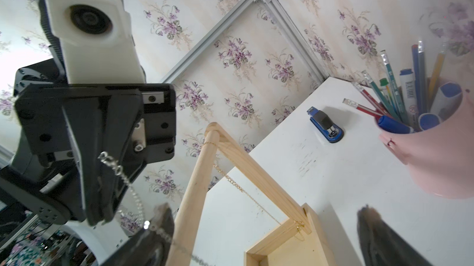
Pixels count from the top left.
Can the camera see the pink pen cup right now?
Yes
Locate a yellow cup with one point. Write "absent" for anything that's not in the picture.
absent
